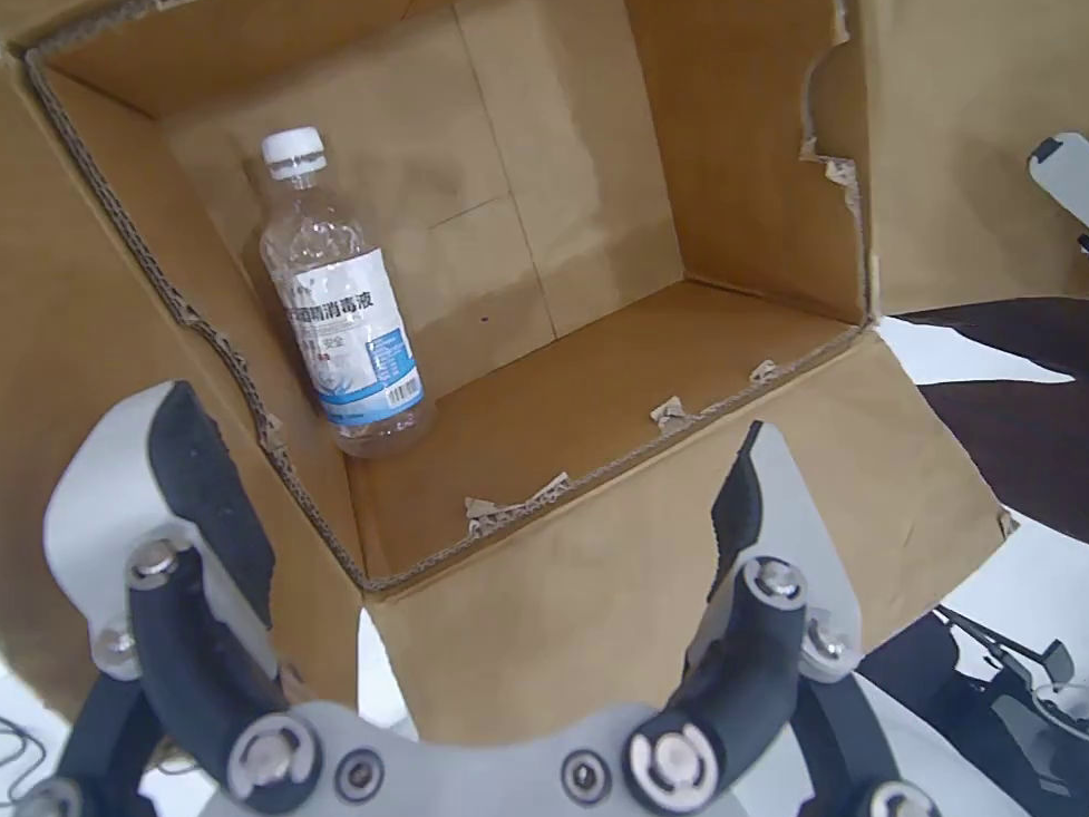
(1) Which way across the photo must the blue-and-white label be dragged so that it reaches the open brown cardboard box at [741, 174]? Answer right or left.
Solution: Right
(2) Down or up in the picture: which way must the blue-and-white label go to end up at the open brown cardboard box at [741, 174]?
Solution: Up
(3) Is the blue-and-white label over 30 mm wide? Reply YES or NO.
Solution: YES
